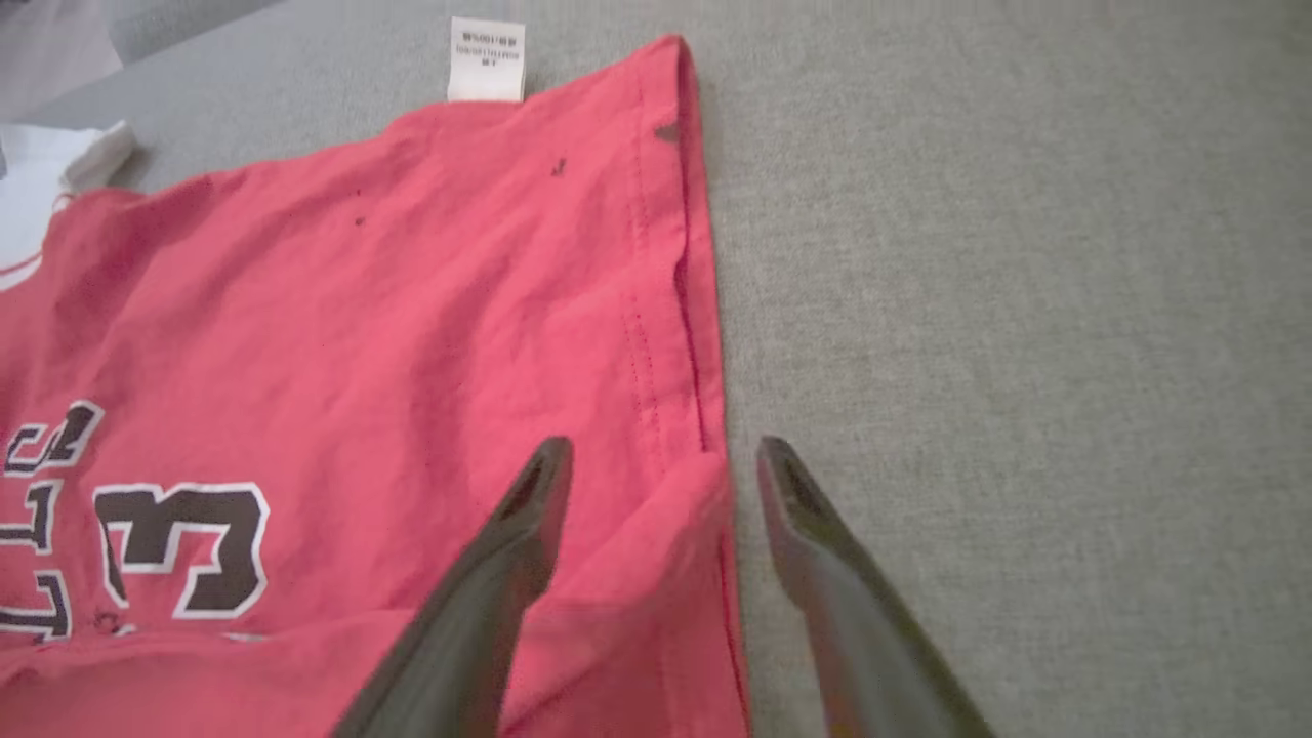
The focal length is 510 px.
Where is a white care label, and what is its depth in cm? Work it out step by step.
Pixel: (488, 58)
Endpoints: (450, 58), (525, 63)
Size in the image = sqrt((525 - 450)**2 + (63 - 58)**2) = 75 px
Actual size ~ 2.6 cm
Distance = focal length * actual size / size in the image = 510 * 2.6 / 75 = 17.7 cm
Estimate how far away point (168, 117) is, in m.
0.237
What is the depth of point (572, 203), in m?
0.160
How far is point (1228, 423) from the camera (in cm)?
12.2
